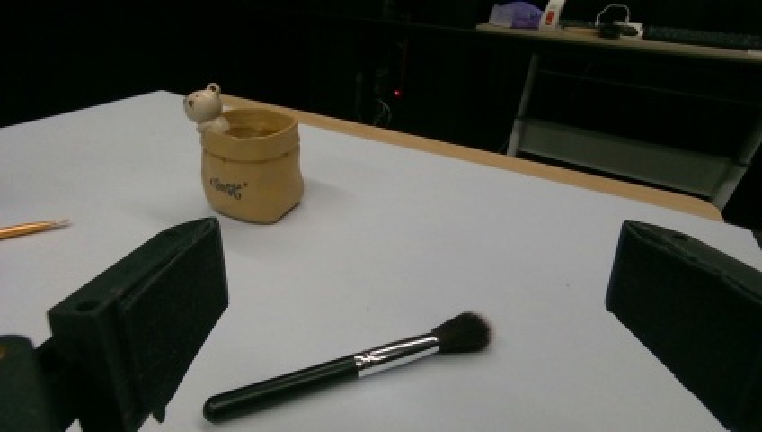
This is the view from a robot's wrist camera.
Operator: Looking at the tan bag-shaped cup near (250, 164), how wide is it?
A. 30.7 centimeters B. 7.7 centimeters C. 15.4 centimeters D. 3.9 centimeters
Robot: B
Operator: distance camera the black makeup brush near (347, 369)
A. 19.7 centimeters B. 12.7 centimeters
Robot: A
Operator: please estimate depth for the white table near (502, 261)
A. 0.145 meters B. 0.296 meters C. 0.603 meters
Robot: B
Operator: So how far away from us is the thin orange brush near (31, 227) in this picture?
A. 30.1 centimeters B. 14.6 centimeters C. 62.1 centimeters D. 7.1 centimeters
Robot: A
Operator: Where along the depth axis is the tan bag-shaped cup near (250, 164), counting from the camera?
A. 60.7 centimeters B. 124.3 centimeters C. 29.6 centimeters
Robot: C
